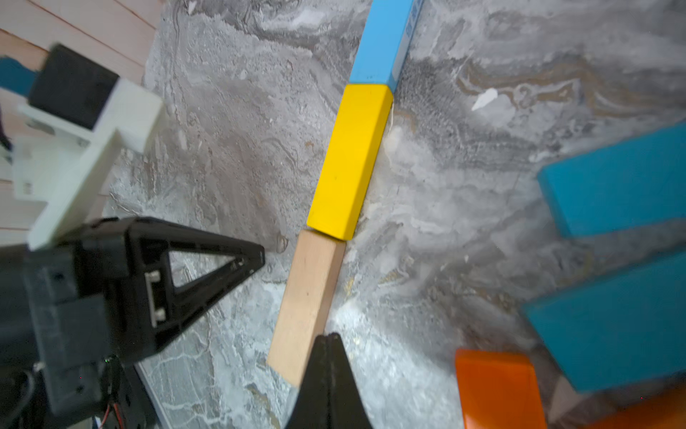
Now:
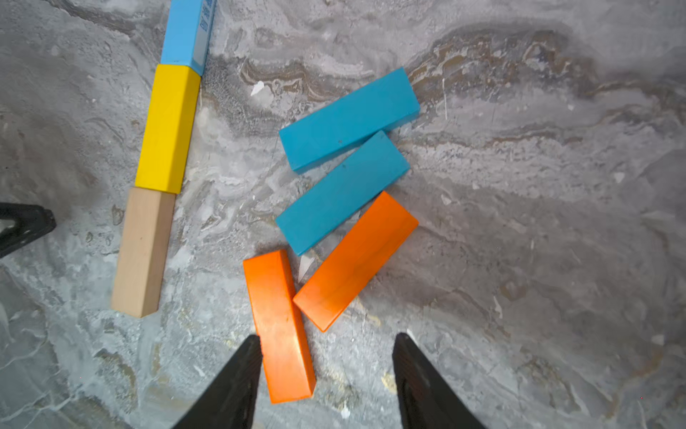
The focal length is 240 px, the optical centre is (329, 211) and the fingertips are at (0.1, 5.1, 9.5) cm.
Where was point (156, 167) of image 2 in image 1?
[334, 208]
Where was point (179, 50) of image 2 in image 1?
[375, 65]
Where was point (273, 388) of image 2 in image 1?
out of view
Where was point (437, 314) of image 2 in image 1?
out of view
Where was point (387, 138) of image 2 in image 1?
out of view
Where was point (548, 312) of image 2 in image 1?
out of view
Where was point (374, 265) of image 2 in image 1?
out of view
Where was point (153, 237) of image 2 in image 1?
[321, 296]
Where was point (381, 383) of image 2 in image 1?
out of view
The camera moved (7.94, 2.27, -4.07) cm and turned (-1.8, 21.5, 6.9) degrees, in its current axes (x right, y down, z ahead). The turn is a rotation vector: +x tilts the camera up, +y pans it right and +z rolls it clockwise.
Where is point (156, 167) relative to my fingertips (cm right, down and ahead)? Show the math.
Same point in image 1: (334, 208)
Lens distortion: small
Corrected for the turn = (334, 208) rotated by (1.8, -21.5, -6.9) degrees = (239, 205)
Shift in x = 239 − 156 = 83 px
Pixels from centre = 239 − 329 = -90 px
Depth = (focal length × move right − pixels from centre × move ahead) ÷ shift = (240 × 7.94 − (-90) × (-4.07)) ÷ 83 = (1905.6 − 366.3) ÷ 83 = 1539.3 ÷ 83 = 18.5 cm
Right of the camera ≈ -13.3 cm
Down from the camera ≈ -3.2 cm
Offset = (right, down, depth) − fingertips = (-13.3, -3.2, 18.5) − (0.1, 5.1, 9.5) = (-13.4, -8.3, 9.0) cm
Between the fingers? no
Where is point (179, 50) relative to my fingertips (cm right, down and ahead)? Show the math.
Same point in image 1: (375, 65)
Lens distortion: small
Corrected for the turn = (375, 65) rotated by (1.8, -21.5, -6.9) degrees = (265, 53)
Shift in x = 265 − 179 = 86 px
Pixels from centre = 265 − 329 = -64 px
Depth = (focal length × move right − pixels from centre × move ahead) ÷ shift = (240 × 7.94 − (-64) × (-4.07)) ÷ 86 = (1905.6 − 260.48) ÷ 86 = 1645.12 ÷ 86 = 19.1 cm
Right of the camera ≈ -11.8 cm
Down from the camera ≈ -11.9 cm
Offset = (right, down, depth) − fingertips = (-11.8, -11.9, 19.1) − (0.1, 5.1, 9.5) = (-11.9, -17.0, 9.6) cm
Between the fingers? no
